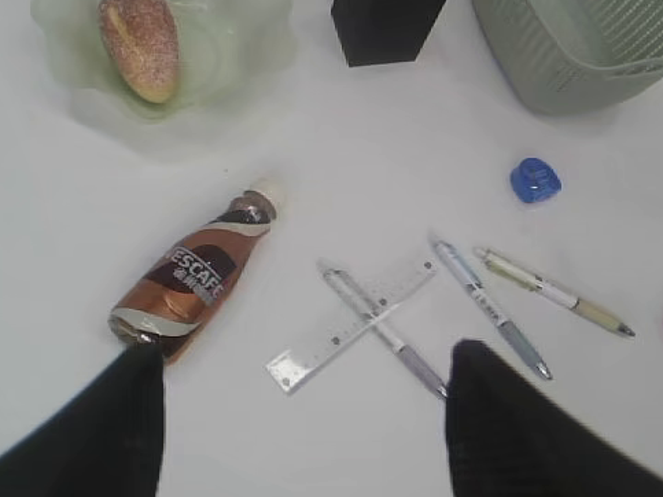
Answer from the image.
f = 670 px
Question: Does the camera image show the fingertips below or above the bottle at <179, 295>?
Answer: The fingertips appear below the bottle at <179, 295> in the camera image.

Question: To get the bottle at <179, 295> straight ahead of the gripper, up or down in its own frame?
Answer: Move down.

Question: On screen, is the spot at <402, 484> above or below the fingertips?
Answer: In the photo, the spot at <402, 484> is below the fingertips.

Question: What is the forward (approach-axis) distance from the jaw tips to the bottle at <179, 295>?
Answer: About 31.0 centimeters, forward only.

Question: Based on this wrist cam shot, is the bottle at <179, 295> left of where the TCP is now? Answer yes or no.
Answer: yes

